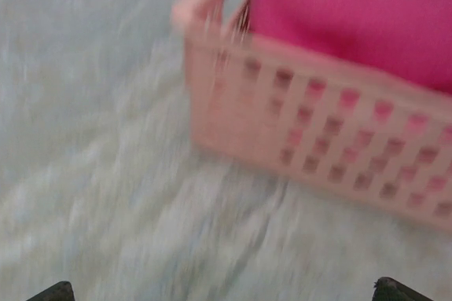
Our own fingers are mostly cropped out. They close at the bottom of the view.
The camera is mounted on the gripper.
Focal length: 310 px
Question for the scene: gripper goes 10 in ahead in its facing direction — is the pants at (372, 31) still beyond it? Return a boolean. false
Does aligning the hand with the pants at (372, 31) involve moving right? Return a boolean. true
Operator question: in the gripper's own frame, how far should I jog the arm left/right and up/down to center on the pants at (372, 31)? right: 3.8 in, then up: 3.0 in
